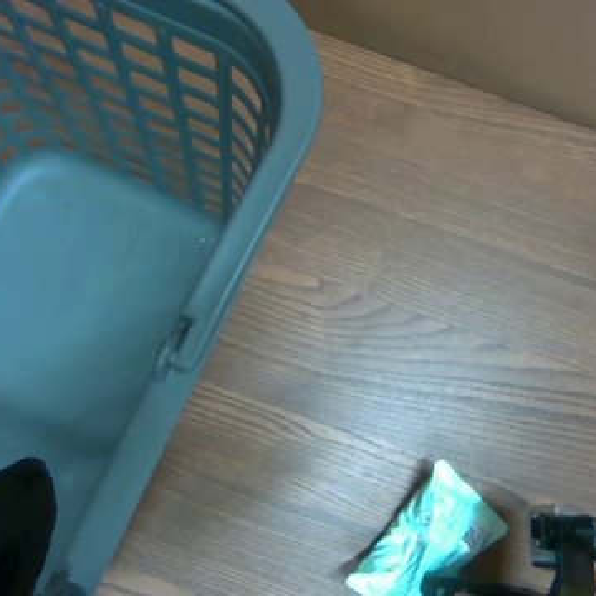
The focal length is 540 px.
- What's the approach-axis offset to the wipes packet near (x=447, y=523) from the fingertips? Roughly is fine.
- Around 0.24 m
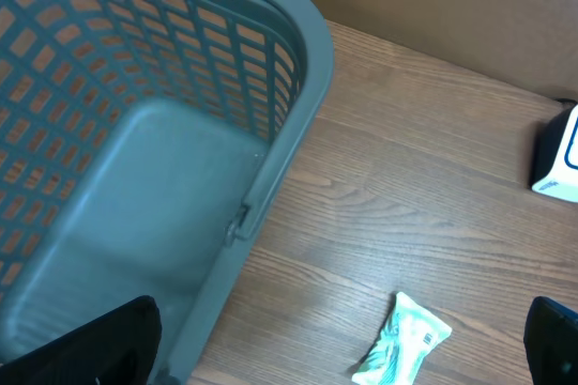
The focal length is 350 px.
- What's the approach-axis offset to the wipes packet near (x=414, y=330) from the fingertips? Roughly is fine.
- Around 0.25 m
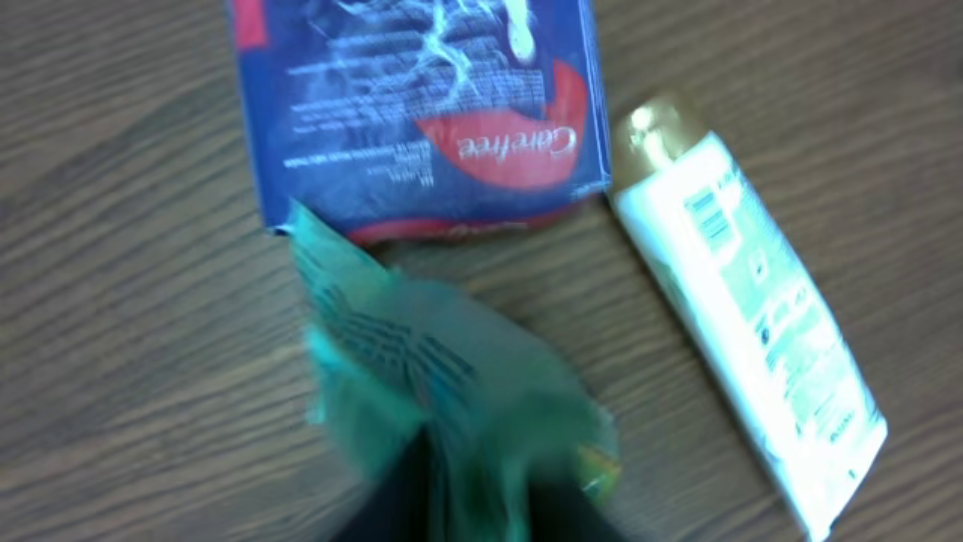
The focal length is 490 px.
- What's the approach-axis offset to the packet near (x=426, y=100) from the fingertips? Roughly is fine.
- Around 0.10 m
